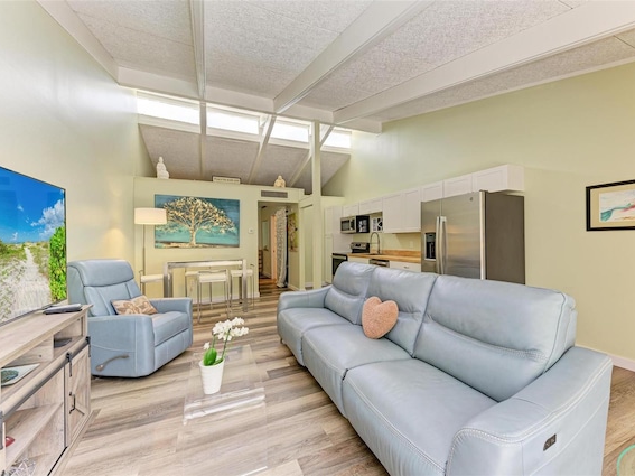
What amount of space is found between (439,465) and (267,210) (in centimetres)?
872

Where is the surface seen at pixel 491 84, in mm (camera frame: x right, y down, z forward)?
(2017, -1777, 3224)

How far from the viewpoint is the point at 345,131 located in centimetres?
679

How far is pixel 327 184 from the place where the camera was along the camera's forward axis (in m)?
7.96

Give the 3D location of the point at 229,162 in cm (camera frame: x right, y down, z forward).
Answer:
(-213, -183, 702)

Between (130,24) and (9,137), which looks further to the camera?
(130,24)

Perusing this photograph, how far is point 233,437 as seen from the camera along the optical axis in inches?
67.9

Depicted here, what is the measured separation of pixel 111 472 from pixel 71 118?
296cm

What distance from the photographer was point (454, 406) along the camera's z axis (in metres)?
1.28

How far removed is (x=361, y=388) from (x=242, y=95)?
169 inches

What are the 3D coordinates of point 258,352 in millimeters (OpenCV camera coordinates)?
(-624, 1218, 3073)

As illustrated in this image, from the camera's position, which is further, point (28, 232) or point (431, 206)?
point (431, 206)

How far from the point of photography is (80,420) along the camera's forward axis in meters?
1.90

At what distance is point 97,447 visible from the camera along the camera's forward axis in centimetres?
175

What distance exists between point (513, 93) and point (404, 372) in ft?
11.7

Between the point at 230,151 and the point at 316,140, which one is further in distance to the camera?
the point at 230,151

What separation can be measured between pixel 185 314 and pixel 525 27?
420cm

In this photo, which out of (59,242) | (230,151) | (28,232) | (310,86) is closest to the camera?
(28,232)

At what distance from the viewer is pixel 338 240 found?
21.4ft

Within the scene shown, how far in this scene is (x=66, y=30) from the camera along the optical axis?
2.72 metres

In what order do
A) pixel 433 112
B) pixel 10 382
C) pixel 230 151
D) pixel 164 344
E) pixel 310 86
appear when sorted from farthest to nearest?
pixel 230 151, pixel 433 112, pixel 310 86, pixel 164 344, pixel 10 382

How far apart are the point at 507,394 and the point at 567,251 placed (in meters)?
2.45

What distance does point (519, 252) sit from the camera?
10.6 ft
